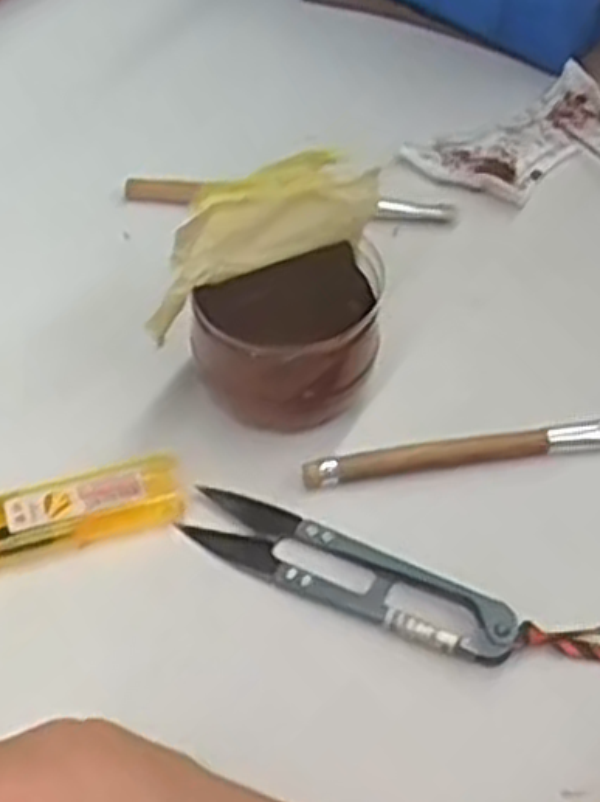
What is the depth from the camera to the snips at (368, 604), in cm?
33.8
